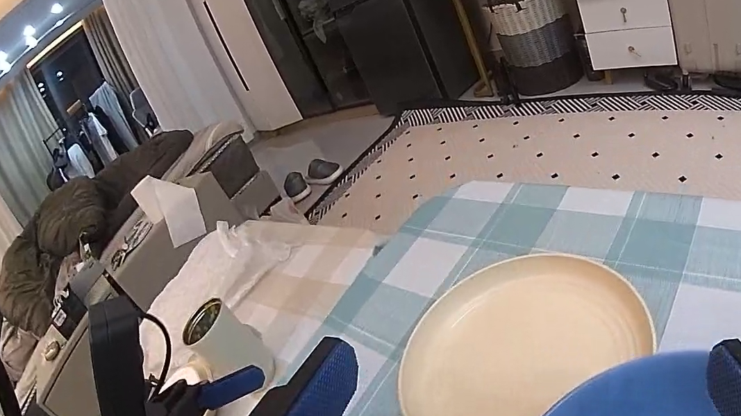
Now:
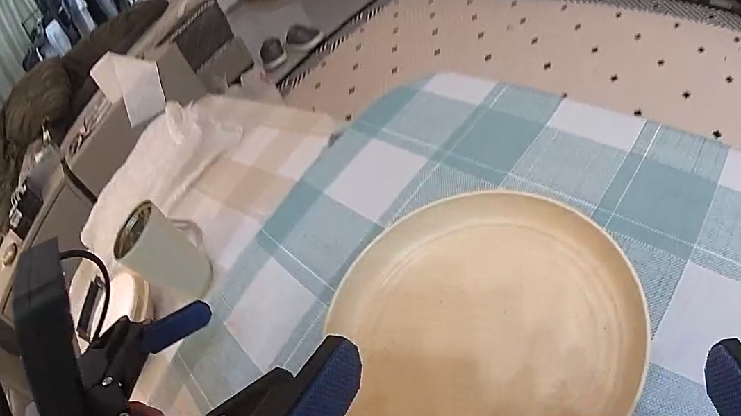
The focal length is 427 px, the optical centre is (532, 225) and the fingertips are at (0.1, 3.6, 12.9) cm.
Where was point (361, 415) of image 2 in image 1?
out of view
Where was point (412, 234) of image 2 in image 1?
[462, 299]
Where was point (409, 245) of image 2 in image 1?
[459, 308]
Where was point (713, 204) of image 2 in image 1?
[694, 239]
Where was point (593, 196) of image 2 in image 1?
[601, 252]
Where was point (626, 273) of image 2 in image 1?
[633, 299]
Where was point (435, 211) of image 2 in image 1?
[479, 279]
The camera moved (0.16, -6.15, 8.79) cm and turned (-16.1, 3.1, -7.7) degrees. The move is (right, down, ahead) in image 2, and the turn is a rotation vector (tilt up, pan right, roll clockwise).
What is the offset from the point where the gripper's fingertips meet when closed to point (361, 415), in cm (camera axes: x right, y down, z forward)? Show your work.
Same point in image 1: out of view, so can't triangulate
Depth by eye: about 25.2 cm
Right of the camera: about -11.6 cm
Down from the camera: about 12.9 cm
From the fingertips = (right, down, depth) - fingertips = (-11.6, 12.9, 25.2) - (0.1, 3.6, 12.9) = (-11.7, 9.3, 12.3) cm
Between the fingers? no
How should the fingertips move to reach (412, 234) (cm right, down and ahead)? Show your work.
Same point in image 1: (462, 299)
Lens distortion: small
Without the rotation = (462, 299) rotated by (16.1, -3.1, 7.7) degrees = (437, 167)
Shift in y = 167 - 234 = -67 px
Pixels from centre = 167 - 225 = -58 px
Depth = (focal length * move down - pixels from centre * move ahead) / shift = (427 * (-6.15) - (-58) * 8.79) / (-67) = (-2626.05 - (-509.82)) / (-67) = -2116.23 / (-67) = 31.6 cm
Right of the camera: about -9.1 cm
Down from the camera: about 0.6 cm
From the fingertips = (right, down, depth) - fingertips = (-9.1, 0.6, 31.6) - (0.1, 3.6, 12.9) = (-9.2, -3.0, 18.7) cm
Between the fingers? no
